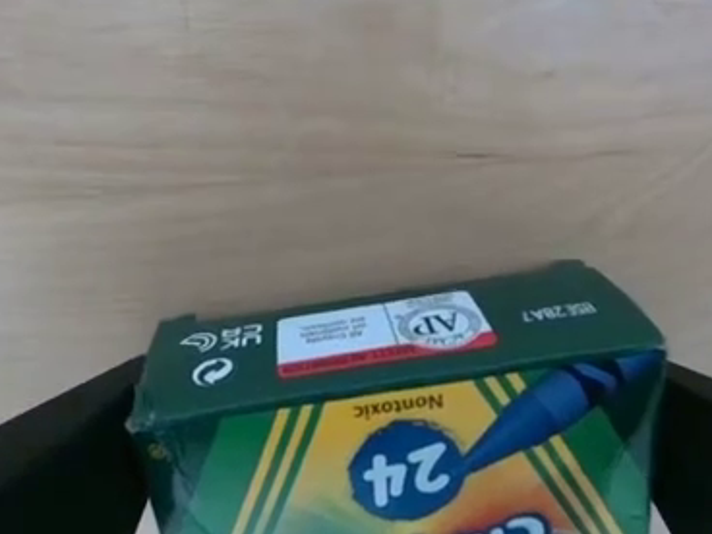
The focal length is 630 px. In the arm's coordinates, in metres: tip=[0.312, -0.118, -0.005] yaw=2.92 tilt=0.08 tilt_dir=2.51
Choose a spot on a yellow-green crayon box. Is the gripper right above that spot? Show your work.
Yellow-green crayon box: pixel (395, 440)
Spot straight below the gripper: (395, 382)
Gap right in the picture ≈ -0.004 m
Gap up in the picture ≈ 0.006 m (measured in the arm's xy plane; from this camera angle, the point appears below the landing spot)
Picture right, in the arm's axes = (cos(yaw), sin(yaw)) = (cos(2.92), sin(2.92)) = (-0.976, 0.220)
Picture up, in the arm's axes = (-sin(yaw), cos(yaw)) = (-0.220, -0.976)
Move = gap right × picture right + gap up × picture up = -0.004 × (-0.976, 0.220) + 0.006 × (-0.220, -0.976) = (0.003, -0.007) m
Target = tip + move = (0.312, -0.118) + (0.003, -0.007) = (0.315, -0.125) m
Length of the move = √(0.003² + (-0.007)²) = 0.008 m
Lined up (within 0.02 m)? 0.008 < 0.02, so yes
